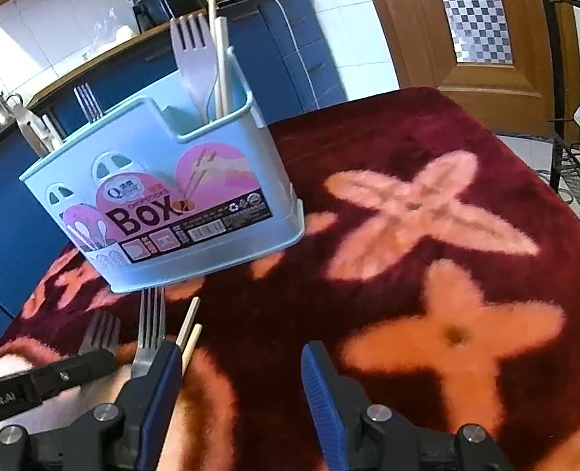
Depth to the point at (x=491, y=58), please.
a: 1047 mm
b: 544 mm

a

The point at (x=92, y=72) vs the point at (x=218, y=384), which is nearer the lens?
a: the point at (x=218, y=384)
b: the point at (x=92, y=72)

a

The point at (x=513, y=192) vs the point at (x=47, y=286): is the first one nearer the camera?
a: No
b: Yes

b

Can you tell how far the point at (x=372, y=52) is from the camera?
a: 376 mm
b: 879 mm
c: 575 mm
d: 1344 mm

d

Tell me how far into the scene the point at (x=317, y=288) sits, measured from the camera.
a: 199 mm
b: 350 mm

a

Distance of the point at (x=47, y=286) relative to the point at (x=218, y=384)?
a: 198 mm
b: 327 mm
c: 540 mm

b

